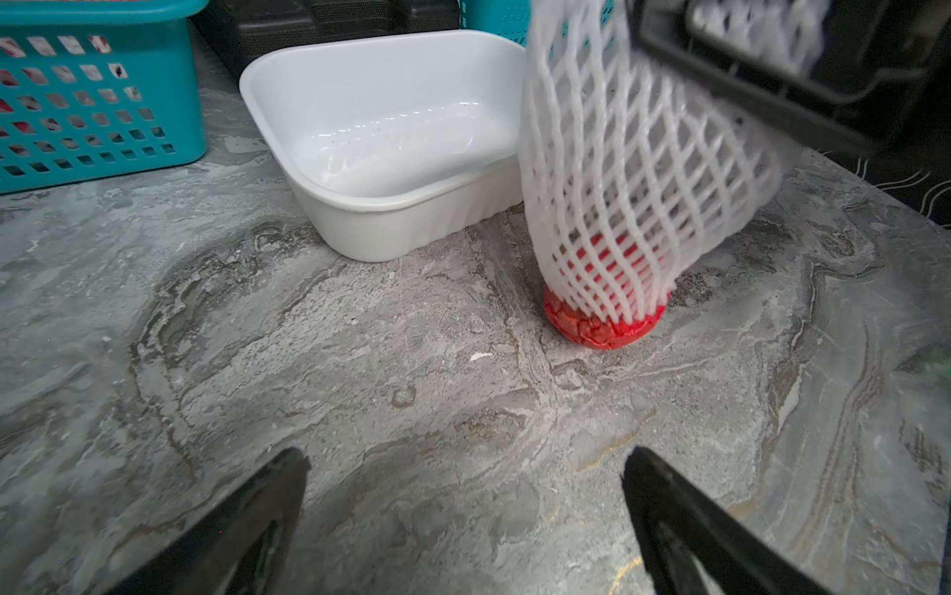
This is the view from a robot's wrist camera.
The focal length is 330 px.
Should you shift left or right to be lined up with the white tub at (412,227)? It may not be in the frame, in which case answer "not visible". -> Left.
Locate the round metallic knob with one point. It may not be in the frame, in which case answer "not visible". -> not visible
